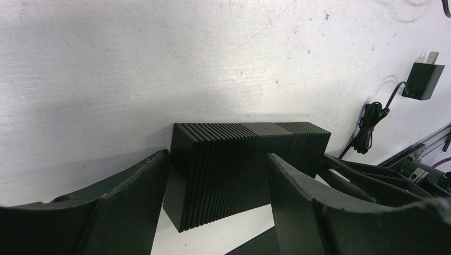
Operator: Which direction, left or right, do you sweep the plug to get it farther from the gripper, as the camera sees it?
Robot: right
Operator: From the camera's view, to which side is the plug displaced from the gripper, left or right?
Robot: right
